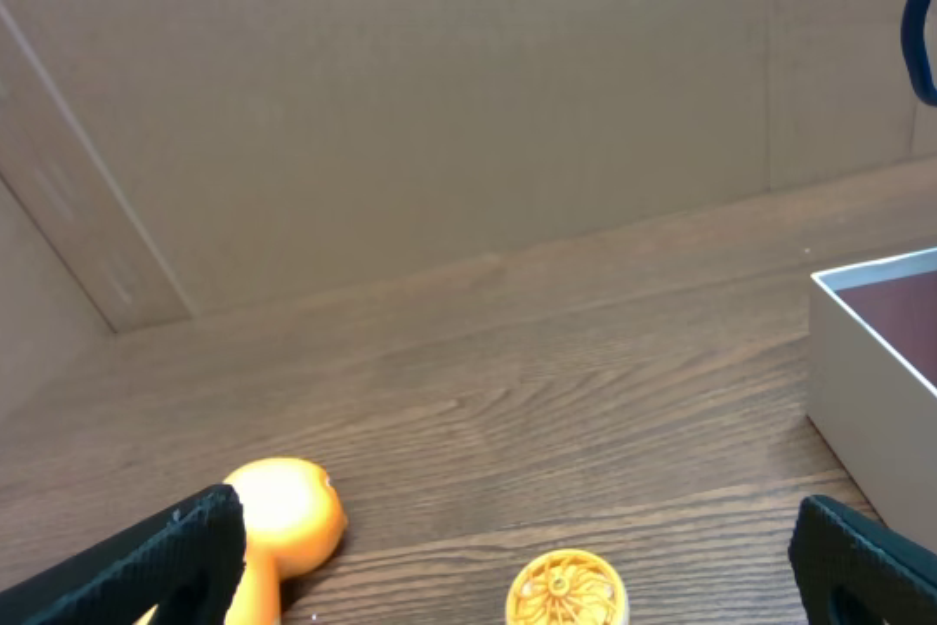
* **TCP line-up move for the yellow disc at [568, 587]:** Right by 1.9 cm and down by 13.5 cm
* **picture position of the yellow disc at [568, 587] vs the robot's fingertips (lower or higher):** Lower
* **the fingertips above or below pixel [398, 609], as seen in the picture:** Above
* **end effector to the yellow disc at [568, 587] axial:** 9.1 cm
